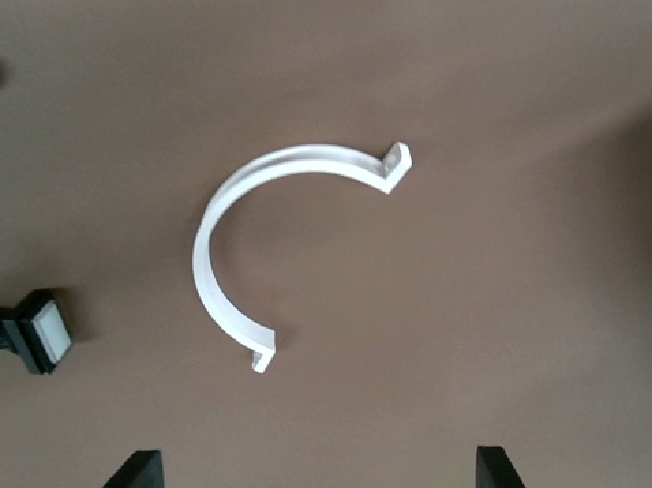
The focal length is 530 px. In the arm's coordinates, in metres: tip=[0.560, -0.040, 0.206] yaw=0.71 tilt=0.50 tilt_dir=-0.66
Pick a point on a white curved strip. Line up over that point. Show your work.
White curved strip: pixel (334, 160)
Going straight down, the gripper lands at: (301, 174)
Gap right in the image ≈ 0.022 m
Gap up in the image ≈ 0.013 m
Image right, in the arm's axes = (cos(yaw), sin(yaw)) = (cos(0.71), sin(0.71)) = (0.758, 0.652)
Image up, in the arm's axes = (-sin(yaw), cos(yaw)) = (-0.652, 0.758)
Move = gap right × image right + gap up × image up = 0.022 × (0.758, 0.652) + 0.013 × (-0.652, 0.758) = (0.008, 0.024) m
Target = tip + move = (0.560, -0.040) + (0.008, 0.024) = (0.568, -0.016) m
Length of the move = √(0.008² + 0.024²) = 0.025 m
Lined up already (within 0.02 m)? 0.025 ≥ 0.02, so no
